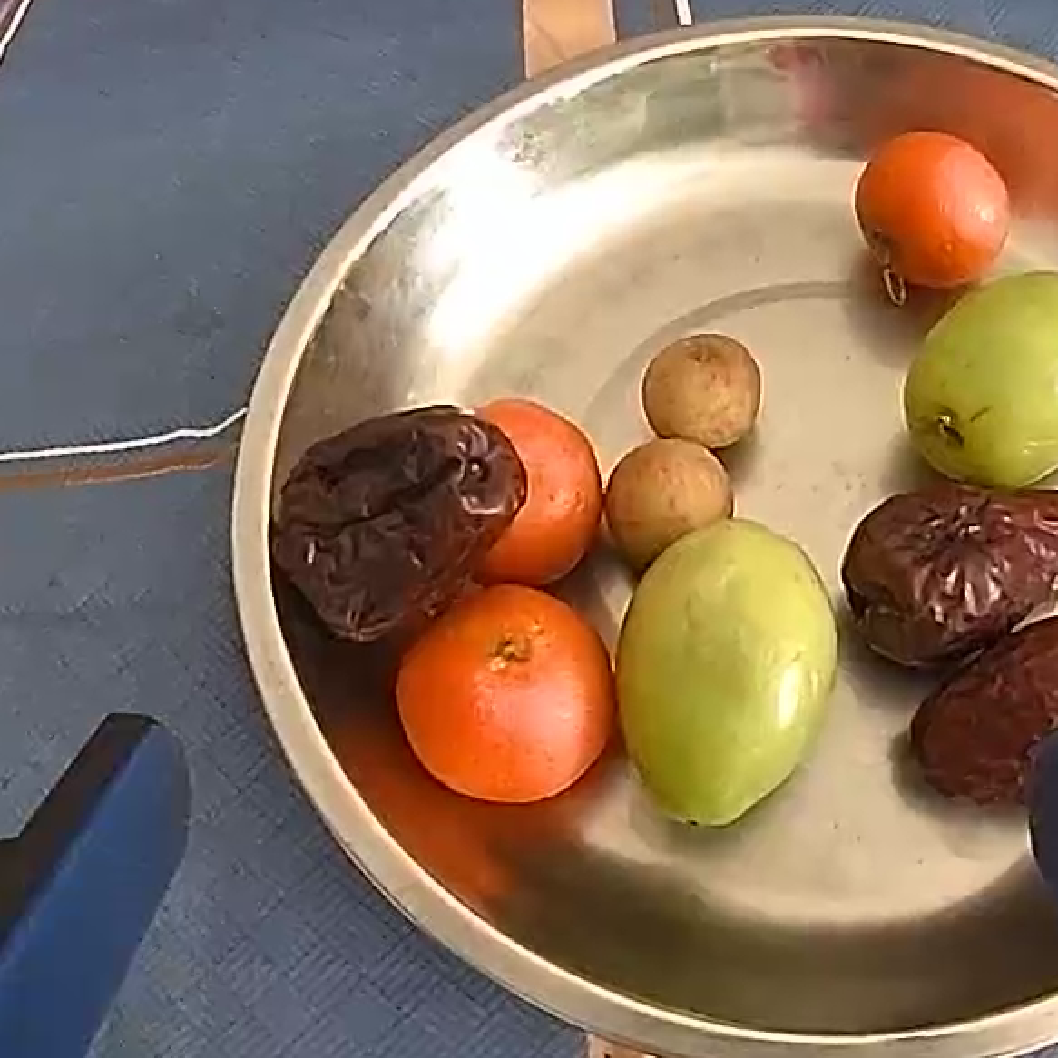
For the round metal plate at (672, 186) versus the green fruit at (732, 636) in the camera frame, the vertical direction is up.
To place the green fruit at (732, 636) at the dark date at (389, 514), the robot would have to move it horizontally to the left in the image.
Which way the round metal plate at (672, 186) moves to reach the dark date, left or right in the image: left.
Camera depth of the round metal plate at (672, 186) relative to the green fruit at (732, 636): farther.
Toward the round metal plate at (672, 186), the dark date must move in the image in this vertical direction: up.
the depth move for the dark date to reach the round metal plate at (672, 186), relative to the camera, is farther
